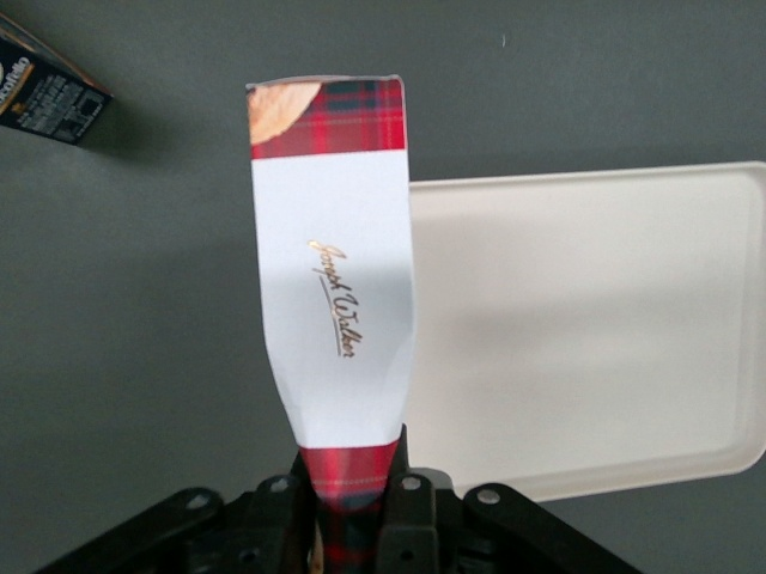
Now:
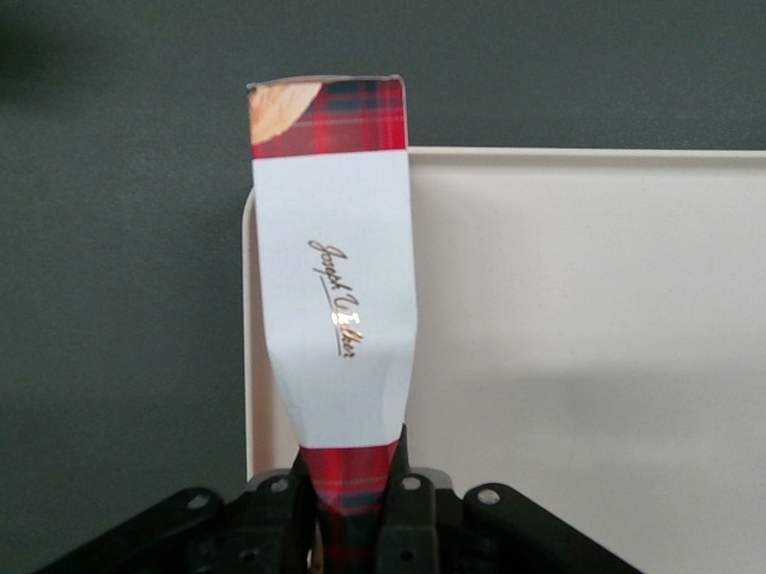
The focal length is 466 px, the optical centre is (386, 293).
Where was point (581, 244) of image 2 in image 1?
[515, 230]
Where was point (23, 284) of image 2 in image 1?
[183, 281]
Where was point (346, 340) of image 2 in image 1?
moved
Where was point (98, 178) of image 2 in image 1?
[221, 213]
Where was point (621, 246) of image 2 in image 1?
[539, 229]
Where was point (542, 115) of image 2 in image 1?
[490, 151]
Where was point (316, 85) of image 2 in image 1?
moved
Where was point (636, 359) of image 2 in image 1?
[550, 295]
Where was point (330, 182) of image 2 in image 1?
moved
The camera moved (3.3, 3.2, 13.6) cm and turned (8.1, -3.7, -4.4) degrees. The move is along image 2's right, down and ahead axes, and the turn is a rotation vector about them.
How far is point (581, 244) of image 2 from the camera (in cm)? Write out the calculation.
Same point in image 1: (515, 230)
Lens distortion: small
Without the rotation = (515, 230) rotated by (-8.1, 3.7, 4.4) degrees = (549, 307)
Shift in y = 307 - 244 = 63 px
Pixels from centre = 307 - 293 = 14 px
Depth = (focal length * move down - pixels from centre * move ahead) / shift = (466 * 3.2 - 14 * 13.6) / 63 = (1491.2 - 190.4) / 63 = 1300.8 / 63 = 20.6 cm
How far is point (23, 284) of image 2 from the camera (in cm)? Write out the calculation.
Same point in image 1: (183, 281)
Lens distortion: small
Without the rotation = (183, 281) rotated by (-8.1, 3.7, 4.4) degrees = (216, 332)
Shift in x = 216 - 23 = 193 px
Pixels from centre = 216 - 386 = -170 px
Depth = (focal length * move right - pixels from centre * move ahead) / shift = (466 * 3.3 - (-170) * 13.6) / 193 = (1537.8 - (-2312)) / 193 = 3849.8 / 193 = 19.9 cm
